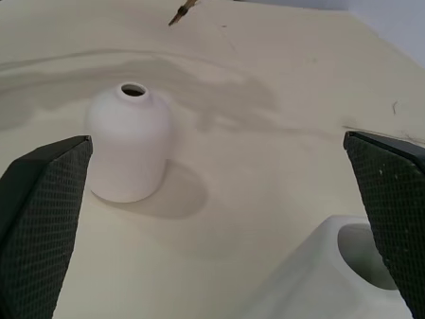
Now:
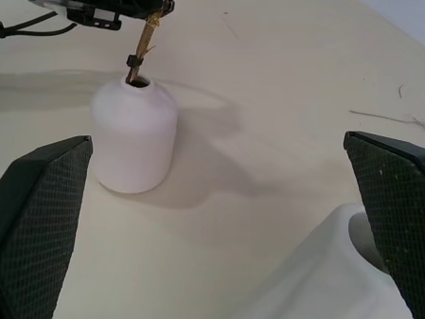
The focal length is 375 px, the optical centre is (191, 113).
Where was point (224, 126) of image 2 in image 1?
[219, 138]
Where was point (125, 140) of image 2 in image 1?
[119, 148]
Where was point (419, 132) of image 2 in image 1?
hidden
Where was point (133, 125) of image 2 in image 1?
[128, 133]
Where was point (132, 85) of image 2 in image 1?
[128, 94]
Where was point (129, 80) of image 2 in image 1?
[125, 89]
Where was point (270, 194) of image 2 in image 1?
[262, 207]
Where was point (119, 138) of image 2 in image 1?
[113, 146]
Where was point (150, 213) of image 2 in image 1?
[141, 223]
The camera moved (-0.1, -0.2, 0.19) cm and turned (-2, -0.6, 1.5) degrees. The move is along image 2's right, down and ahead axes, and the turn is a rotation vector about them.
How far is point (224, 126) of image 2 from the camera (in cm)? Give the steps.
In image 1: (219, 138)
Lens distortion: small
Corrected for the turn = (219, 138) rotated by (2, 0.6, -1.5) degrees = (223, 124)
Disparity in y = 124 - 126 = -2 px, too small to triangulate
Depth by eye ≈ 41.2 cm
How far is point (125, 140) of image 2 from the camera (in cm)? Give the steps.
In image 1: (119, 148)
Lens distortion: small
Corrected for the turn = (119, 148) rotated by (2, 0.6, -1.5) degrees = (124, 137)
Disparity in y = 137 - 140 = -3 px, too small to triangulate
Depth by eye ≈ 28.6 cm
